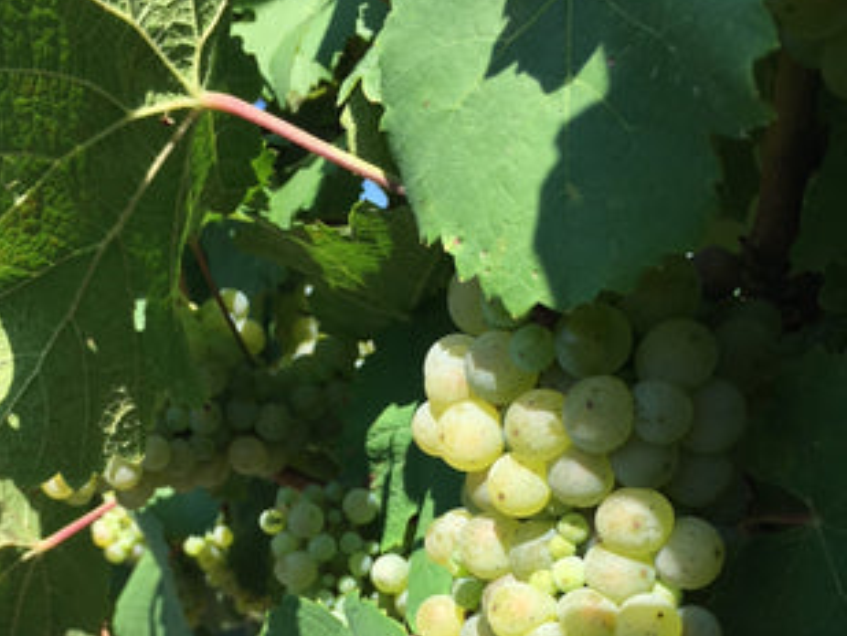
The camera sees the red-tinged stem @ <300, 138> at a depth of 14.4 inches.
Of the ripening grape bunch @ <579, 546> and the spot at pixel <89, 333>, the one nearer the lens is the ripening grape bunch @ <579, 546>.
The Euclidean distance from the red-tinged stem @ <300, 138> to the spot at pixel <648, 185> measures 4.2 inches.
From the viewpoint of this photo, the spot at pixel <171, 67> is 14.3 inches away.
Straight-line distance, the ripening grape bunch @ <579, 546> to the spot at pixel <261, 418>: 6.8 inches.
